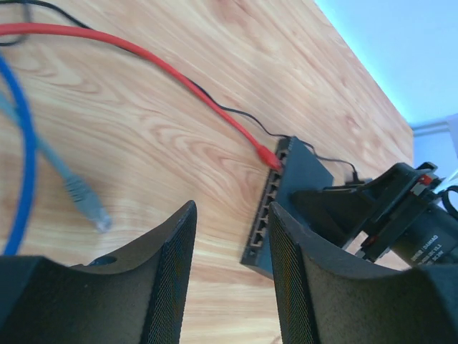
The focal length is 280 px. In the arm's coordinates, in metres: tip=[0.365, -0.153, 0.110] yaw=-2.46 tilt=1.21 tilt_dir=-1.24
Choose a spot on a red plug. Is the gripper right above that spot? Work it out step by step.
Red plug: pixel (268, 155)
Going straight down, the gripper lands at: (147, 218)
Error right in the picture: about 0.127 m
Error up in the picture: about 0.072 m
Picture right, in the arm's axes = (cos(yaw), sin(yaw)) = (cos(-2.46), sin(-2.46)) = (-0.777, -0.630)
Picture up, in the arm's axes = (-sin(yaw), cos(yaw)) = (0.630, -0.777)
Move = error right * picture right + error up * picture up = 0.127 * (-0.777, -0.630) + 0.072 * (0.630, -0.777) = (-0.053, -0.136) m
Goal = tip + move = (0.365, -0.153) + (-0.053, -0.136) = (0.312, -0.289) m
Length of the move = sqrt((-0.053)^2 + (-0.136)^2) = 0.146 m
Lined up (within 0.02 m)? 0.146 >= 0.02, so no
